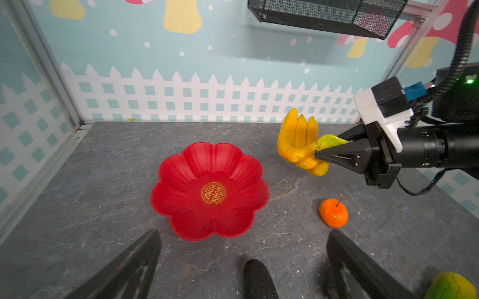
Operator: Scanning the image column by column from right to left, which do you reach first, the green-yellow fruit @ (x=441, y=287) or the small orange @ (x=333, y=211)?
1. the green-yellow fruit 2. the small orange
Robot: 1
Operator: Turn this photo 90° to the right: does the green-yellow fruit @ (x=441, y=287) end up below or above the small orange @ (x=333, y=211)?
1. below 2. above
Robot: 1
